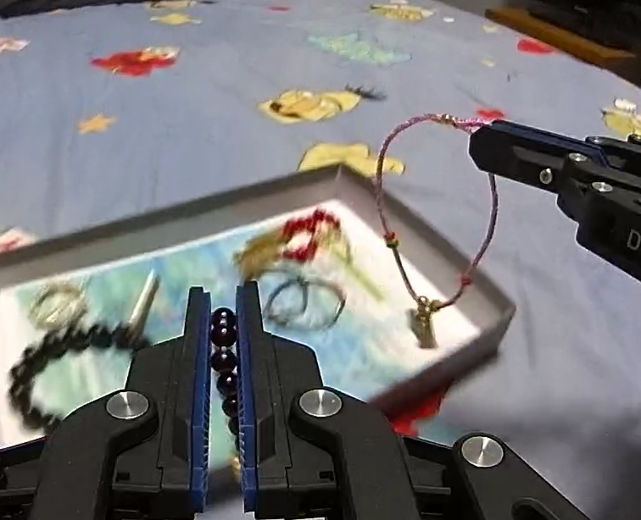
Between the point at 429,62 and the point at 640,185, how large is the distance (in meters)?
0.658

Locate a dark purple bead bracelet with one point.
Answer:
(223, 362)

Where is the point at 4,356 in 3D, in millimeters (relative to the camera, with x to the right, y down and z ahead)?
(-184, 65, 269)

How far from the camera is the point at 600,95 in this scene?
70.3 cm

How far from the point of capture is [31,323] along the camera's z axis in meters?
0.292

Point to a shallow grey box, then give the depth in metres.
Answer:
[483,310], 0.323 metres

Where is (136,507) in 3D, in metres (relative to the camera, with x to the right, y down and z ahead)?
(-0.025, 0.038, 0.068)

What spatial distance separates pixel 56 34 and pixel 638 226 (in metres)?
0.911

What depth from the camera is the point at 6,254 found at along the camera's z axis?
11.70 inches

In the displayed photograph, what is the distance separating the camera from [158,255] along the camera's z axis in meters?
0.357

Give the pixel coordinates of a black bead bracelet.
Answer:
[55, 362]

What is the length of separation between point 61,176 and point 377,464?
444 mm

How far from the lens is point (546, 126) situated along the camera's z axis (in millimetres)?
591

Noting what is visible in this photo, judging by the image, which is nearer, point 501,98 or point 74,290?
point 74,290

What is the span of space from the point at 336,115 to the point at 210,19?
18.19 inches

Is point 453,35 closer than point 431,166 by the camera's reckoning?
No

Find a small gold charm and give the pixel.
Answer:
(425,323)

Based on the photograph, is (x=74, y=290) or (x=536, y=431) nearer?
(x=536, y=431)

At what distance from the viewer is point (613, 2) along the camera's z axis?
124.7 cm

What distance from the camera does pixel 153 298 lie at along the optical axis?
326 mm

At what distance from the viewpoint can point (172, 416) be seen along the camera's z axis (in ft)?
0.263
